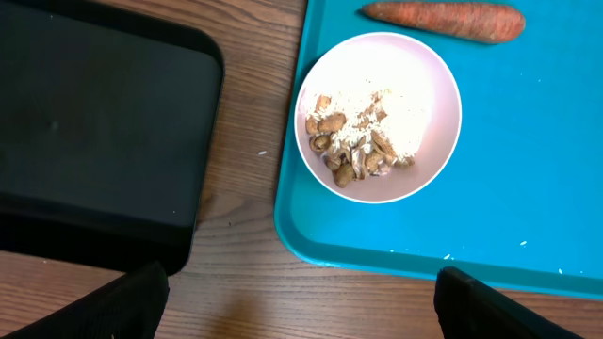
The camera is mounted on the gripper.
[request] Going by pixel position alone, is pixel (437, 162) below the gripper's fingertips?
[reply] No.
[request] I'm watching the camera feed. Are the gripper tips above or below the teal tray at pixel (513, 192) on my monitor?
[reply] Below.
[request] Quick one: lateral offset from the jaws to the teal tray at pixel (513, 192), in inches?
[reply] 7.8 inches to the right.
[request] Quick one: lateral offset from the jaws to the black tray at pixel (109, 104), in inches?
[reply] 6.1 inches to the left.
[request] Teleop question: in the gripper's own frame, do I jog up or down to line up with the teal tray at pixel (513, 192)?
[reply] Down.
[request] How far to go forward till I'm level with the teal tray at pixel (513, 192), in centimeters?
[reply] 17.6 centimeters.
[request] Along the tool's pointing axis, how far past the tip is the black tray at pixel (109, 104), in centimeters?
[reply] 17.0 centimeters.
